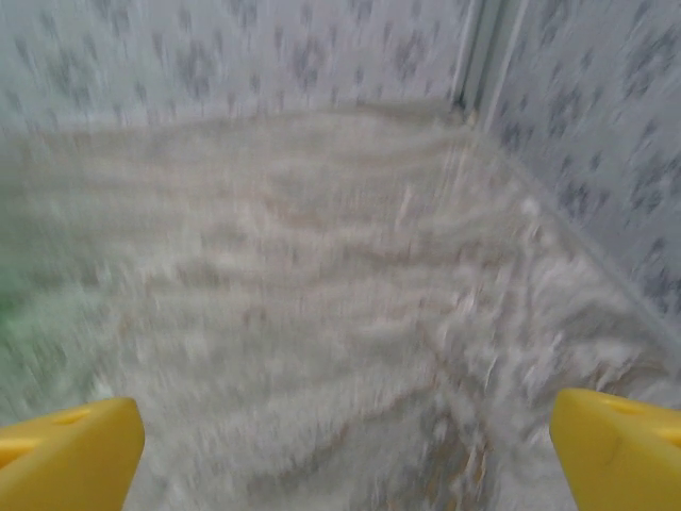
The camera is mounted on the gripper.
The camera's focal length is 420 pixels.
Any idea how far the spot at column 550, row 95 is from the spot at column 466, row 445 in cm? Use a full sentence. -> The distance of the spot at column 550, row 95 from the spot at column 466, row 445 is about 35.1 centimeters.
How far from the camera would you say the spot at column 28, row 61 is in cm? Use a full sentence. -> The distance from the camera to the spot at column 28, row 61 is 37.9 centimeters.
Of the spot at column 37, row 245 and the spot at column 550, row 95, which lies nearer to the camera? Use a full sentence. -> In the depth comparison of the spot at column 37, row 245 and the spot at column 550, row 95, the closer one is the spot at column 37, row 245.
Out of the spot at column 626, row 473 and the spot at column 103, row 138, which is closer in? Use a full sentence. -> When the spot at column 626, row 473 and the spot at column 103, row 138 are compared by distance to the camera, the closer is the spot at column 626, row 473.
